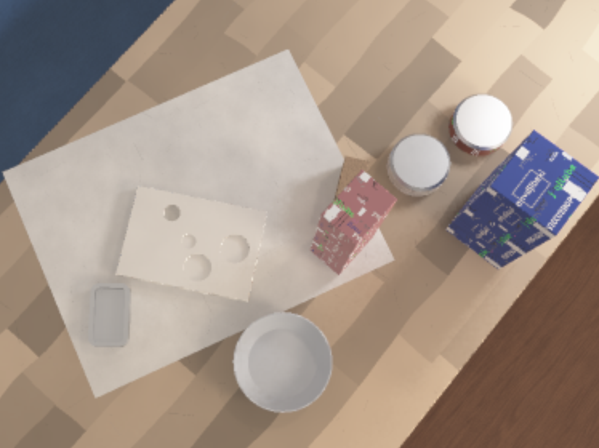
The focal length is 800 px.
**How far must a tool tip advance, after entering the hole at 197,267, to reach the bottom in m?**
0.006

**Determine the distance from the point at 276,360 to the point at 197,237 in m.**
0.202

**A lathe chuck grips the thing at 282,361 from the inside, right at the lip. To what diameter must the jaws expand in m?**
0.128

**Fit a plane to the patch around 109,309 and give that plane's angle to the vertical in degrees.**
90

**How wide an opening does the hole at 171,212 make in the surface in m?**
0.024

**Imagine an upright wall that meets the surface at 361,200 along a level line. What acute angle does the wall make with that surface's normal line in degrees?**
0

